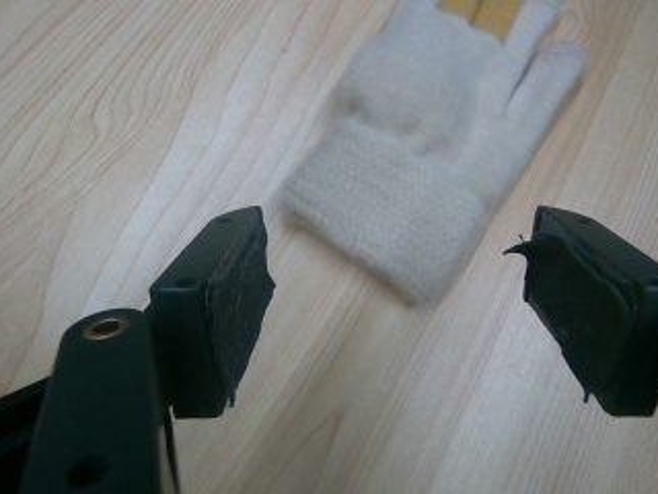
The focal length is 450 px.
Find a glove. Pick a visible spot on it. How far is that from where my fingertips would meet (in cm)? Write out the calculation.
Where the fingertips would meet: at (388, 227), depth: about 10.8 cm
Glove: at (399, 184), depth: about 18.2 cm
Ahead = object depth - fingertip depth = 18.2 - 10.8 = 7.4 cm
Right of the fingertips: about 0.8 cm
Down from the fingertips: about -2.1 cm
Distance = sqrt(ahead^2 + right^2 + down^2) = sqrt(7.4^2 + 0.8^2 + (-2.1)^2) = 7.7 cm
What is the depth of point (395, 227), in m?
0.177
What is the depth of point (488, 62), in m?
0.216
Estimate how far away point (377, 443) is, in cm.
16.5
